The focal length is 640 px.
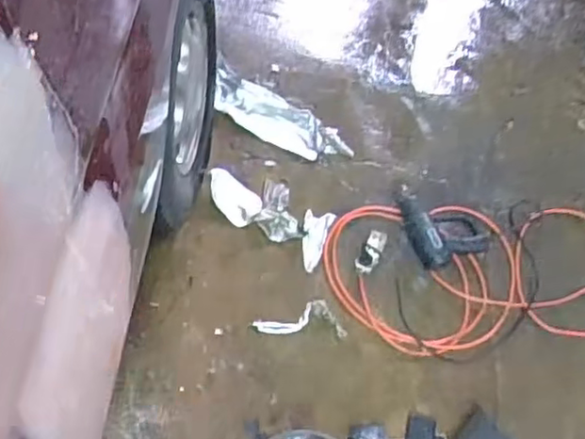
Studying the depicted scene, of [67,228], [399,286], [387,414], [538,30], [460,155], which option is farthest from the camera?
[538,30]

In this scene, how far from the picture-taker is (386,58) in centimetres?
192.5

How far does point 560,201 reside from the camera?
167.7 cm

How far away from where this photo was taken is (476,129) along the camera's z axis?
1.784 meters

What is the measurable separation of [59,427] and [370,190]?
1185 millimetres

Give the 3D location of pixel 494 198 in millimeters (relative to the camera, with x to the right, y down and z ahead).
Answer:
(534, -56, 1703)

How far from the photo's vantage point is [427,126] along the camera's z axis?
5.867 ft

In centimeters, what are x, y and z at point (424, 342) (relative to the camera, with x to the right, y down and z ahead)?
(30.9, 28.8, 150.6)

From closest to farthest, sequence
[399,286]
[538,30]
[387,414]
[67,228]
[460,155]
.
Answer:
[67,228] → [387,414] → [399,286] → [460,155] → [538,30]

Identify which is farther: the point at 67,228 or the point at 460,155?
the point at 460,155

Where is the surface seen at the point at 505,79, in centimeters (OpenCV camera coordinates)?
(63.0, -41.4, 189.9)

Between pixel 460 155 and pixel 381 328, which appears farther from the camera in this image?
pixel 460 155

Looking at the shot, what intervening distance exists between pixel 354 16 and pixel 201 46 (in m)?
0.847

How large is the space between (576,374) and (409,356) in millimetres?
451

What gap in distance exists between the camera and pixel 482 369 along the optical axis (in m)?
1.514

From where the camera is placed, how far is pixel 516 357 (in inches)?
65.94

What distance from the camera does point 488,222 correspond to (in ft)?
5.454

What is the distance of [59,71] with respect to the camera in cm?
52.6

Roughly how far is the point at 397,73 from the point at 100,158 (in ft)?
4.322

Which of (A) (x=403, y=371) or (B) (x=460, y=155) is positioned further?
(B) (x=460, y=155)

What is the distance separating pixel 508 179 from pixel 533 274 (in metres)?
0.286

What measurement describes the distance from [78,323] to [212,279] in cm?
86.3

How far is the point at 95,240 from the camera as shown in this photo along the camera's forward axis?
0.692 meters
